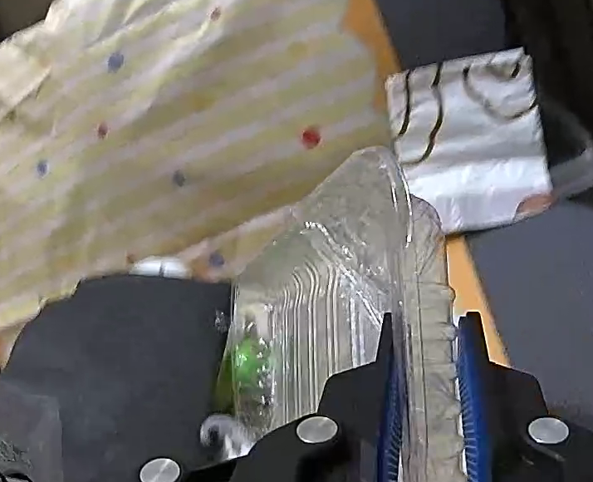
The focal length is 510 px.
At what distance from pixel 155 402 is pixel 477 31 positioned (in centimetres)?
36.0

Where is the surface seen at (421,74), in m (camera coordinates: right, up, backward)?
(0.097, 0.134, -0.386)

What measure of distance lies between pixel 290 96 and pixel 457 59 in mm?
141

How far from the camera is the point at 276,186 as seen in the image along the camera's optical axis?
0.445 meters

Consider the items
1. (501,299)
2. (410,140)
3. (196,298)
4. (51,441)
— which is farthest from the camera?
(410,140)

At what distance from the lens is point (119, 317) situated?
0.346 meters

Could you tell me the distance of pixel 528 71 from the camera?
370 millimetres

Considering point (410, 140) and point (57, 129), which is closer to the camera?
point (410, 140)

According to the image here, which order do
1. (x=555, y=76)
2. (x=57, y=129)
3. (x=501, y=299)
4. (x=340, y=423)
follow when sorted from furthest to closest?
(x=555, y=76) > (x=57, y=129) > (x=501, y=299) > (x=340, y=423)

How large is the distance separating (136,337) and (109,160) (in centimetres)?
19.3

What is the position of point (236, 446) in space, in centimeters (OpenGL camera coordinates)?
(-3.7, -10.9, -25.9)

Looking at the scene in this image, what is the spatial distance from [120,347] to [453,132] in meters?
0.301

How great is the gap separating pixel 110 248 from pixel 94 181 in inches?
2.64

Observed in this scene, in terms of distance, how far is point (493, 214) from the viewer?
0.388 metres

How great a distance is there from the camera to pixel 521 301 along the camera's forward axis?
30.4 cm

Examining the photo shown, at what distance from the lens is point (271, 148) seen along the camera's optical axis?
16.95 inches

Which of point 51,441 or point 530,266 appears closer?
point 51,441

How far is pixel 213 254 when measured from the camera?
47.9 centimetres

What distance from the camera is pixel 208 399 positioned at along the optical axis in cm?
29.6

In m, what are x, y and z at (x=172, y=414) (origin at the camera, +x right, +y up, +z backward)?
(-0.076, -0.100, -0.283)

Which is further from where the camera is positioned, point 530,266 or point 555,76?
point 555,76

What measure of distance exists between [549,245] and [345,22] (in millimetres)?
238

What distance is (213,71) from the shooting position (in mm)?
415
